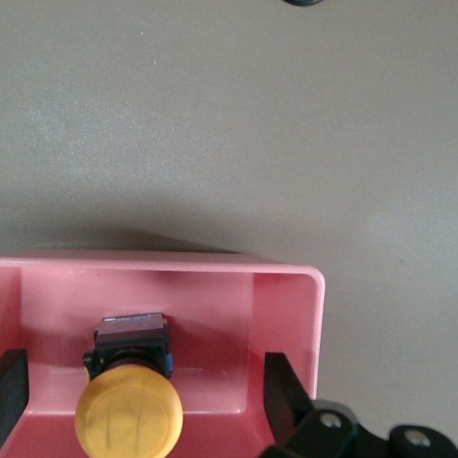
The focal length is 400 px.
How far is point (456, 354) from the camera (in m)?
0.238
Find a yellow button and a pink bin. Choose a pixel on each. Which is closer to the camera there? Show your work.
Yellow button: pixel (128, 419), depth ≈ 13.9 cm
Pink bin: pixel (234, 307), depth ≈ 22.3 cm
Compare the depths: 13.9 < 22.3
Closer: yellow button
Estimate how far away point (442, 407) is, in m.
0.239
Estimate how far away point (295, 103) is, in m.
0.219
